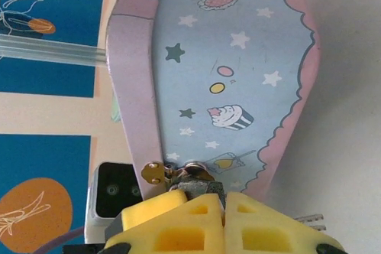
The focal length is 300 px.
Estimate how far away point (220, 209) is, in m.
0.080
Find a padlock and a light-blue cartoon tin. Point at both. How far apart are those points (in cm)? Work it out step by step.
Padlock: at (198, 187), depth ≈ 14.4 cm
Light-blue cartoon tin: at (228, 50), depth ≈ 10.6 cm
Offset in the image plane ≈ 6.1 cm
Depth offset = 14.4 - 10.6 = 3.8 cm
Distance = √(offset in the image plane² + depth offset²) = √(6.1² + 3.8²) = 7.2 cm
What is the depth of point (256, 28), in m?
0.108
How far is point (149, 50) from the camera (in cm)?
10.2
